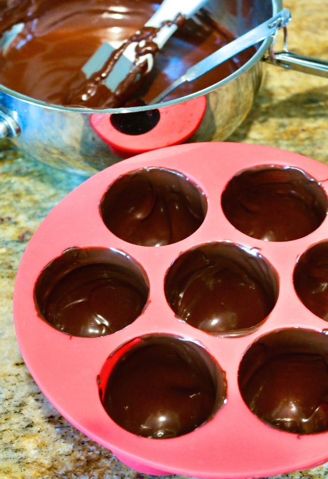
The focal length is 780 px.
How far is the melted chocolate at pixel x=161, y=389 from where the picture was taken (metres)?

About 0.451 metres.

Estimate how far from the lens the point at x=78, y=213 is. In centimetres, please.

Around 47.6 centimetres.

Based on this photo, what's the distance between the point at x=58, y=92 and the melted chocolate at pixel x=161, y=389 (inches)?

Straight line: 9.7 inches.

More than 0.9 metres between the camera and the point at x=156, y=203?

nope

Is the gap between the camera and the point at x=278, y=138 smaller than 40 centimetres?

nope

